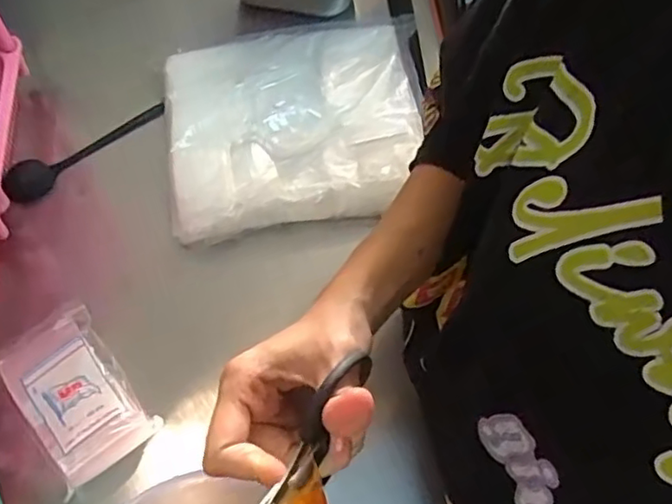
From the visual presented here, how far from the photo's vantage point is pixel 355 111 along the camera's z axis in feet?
2.06

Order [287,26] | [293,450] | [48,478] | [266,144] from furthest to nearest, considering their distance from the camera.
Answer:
[287,26]
[266,144]
[48,478]
[293,450]

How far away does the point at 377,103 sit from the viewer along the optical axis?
63.1 centimetres

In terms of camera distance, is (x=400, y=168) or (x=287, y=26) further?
(x=287, y=26)

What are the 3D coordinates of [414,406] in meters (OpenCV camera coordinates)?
(0.062, 0.124, 0.509)

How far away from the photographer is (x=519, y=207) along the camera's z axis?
11.68 inches

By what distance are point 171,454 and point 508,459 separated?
287 millimetres

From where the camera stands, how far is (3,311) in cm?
61.9

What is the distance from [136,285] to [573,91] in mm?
536

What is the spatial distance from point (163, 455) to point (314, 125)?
1.111ft

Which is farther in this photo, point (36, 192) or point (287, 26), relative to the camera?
point (287, 26)

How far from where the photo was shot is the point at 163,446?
50.4 centimetres

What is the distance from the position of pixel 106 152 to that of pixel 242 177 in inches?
6.37

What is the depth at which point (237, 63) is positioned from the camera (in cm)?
65.4

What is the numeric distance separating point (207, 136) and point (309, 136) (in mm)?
100

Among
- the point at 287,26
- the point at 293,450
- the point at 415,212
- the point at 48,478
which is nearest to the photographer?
the point at 293,450

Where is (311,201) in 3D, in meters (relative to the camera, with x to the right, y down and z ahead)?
(-0.024, -0.047, 0.587)

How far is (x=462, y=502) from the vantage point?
484 mm

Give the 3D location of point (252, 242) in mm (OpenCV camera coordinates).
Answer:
(-79, -9, 588)

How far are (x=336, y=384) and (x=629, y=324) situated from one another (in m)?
0.12

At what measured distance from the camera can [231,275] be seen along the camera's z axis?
582 mm

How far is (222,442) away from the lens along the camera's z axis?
10.77 inches
